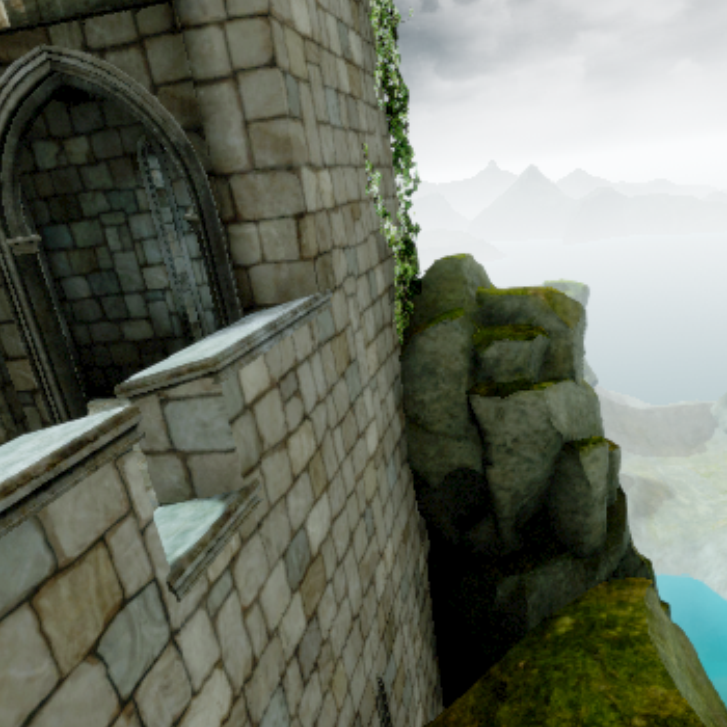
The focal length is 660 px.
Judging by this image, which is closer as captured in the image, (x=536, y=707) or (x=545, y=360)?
(x=536, y=707)

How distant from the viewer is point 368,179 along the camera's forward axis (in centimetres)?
799

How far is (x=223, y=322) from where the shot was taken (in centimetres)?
649

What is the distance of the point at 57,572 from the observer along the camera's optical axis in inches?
102

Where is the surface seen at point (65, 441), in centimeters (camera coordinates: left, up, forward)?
(117, -33, 276)

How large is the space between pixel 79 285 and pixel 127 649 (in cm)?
858

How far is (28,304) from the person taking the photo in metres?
6.93

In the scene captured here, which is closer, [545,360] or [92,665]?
[92,665]

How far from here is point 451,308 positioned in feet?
28.5

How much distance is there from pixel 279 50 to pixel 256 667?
4.52 metres

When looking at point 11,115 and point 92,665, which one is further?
point 11,115

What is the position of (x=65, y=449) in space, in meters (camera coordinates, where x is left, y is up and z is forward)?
(1.15, -0.35, 2.70)

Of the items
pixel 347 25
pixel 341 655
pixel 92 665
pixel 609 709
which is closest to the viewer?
pixel 92 665

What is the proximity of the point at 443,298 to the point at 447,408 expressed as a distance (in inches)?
56.7

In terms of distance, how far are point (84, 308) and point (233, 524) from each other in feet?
25.3

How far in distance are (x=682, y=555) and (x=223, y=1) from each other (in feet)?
242

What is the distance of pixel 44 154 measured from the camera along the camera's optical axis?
33.2 ft

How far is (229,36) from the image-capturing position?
18.0 ft

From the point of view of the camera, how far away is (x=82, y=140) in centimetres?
992

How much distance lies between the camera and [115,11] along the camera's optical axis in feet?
19.7

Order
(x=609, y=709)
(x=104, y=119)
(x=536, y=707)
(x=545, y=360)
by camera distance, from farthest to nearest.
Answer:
(x=104, y=119) > (x=545, y=360) > (x=536, y=707) > (x=609, y=709)

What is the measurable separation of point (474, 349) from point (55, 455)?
21.0 feet

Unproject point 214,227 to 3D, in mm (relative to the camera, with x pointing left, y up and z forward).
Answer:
(1270, 1150, 6208)
